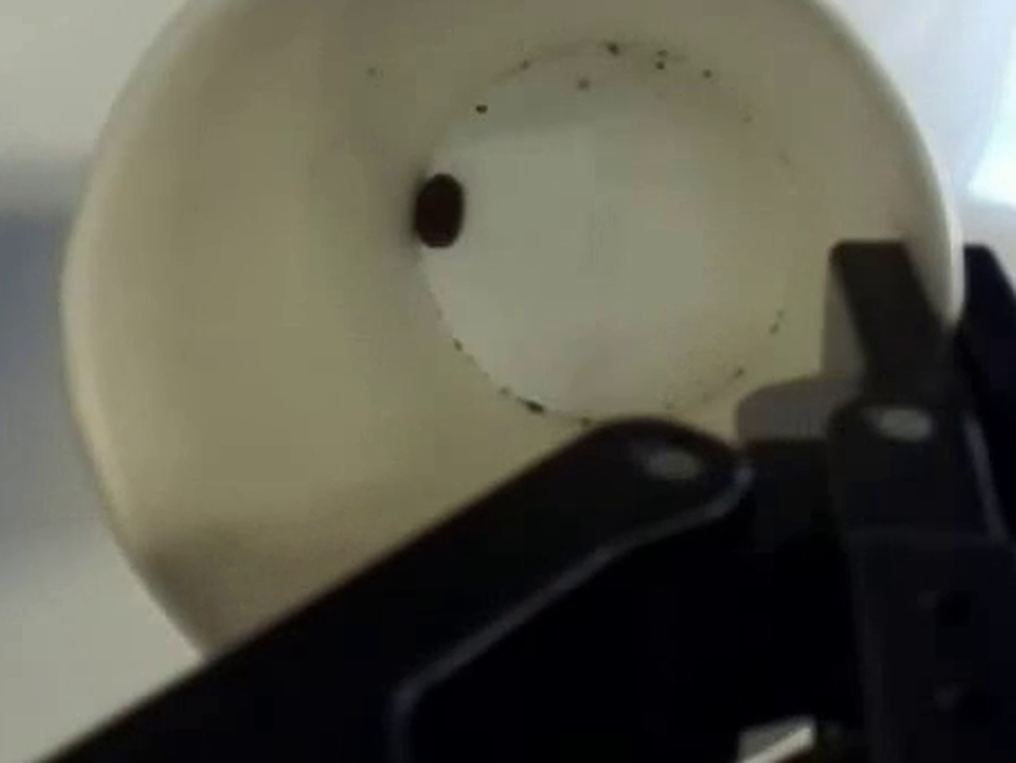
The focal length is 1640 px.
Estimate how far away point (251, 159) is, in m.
0.191
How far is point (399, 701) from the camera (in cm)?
9.5
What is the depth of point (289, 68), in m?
0.189
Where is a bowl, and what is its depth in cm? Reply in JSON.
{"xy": [511, 34], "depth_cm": 20.4}
